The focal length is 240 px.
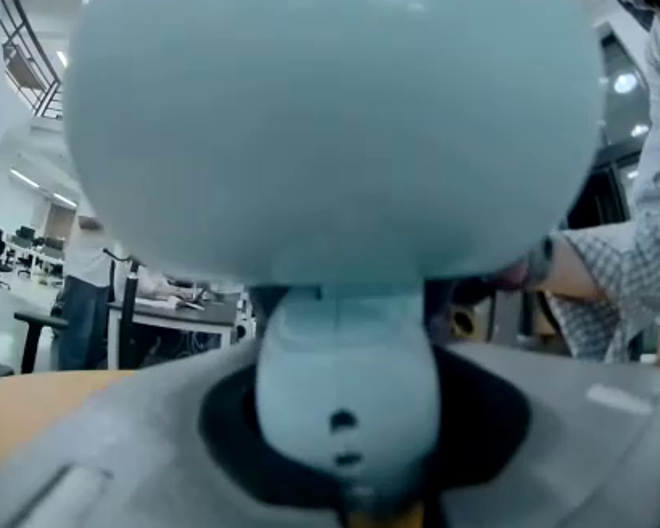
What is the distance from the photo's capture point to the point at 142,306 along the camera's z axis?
135.0 centimetres

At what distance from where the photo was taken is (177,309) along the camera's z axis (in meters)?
1.515

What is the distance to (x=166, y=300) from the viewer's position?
168.7cm

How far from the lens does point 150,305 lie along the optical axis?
144.8cm

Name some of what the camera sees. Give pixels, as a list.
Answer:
- fan (332, 95)
